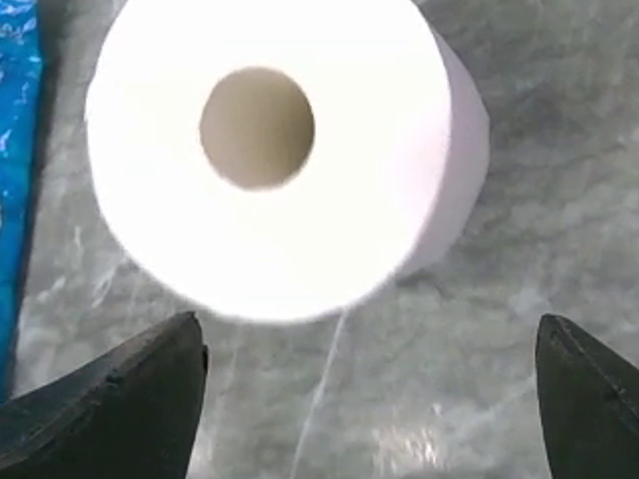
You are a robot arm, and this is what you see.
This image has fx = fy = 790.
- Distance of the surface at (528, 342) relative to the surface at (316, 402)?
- about 93 mm
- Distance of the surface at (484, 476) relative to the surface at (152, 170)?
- about 181 mm
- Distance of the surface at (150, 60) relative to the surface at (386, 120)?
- about 73 mm
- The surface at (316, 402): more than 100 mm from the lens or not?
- yep
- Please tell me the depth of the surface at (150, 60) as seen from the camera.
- about 233 mm
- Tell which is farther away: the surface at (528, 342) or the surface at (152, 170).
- the surface at (528, 342)
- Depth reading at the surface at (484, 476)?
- about 313 mm
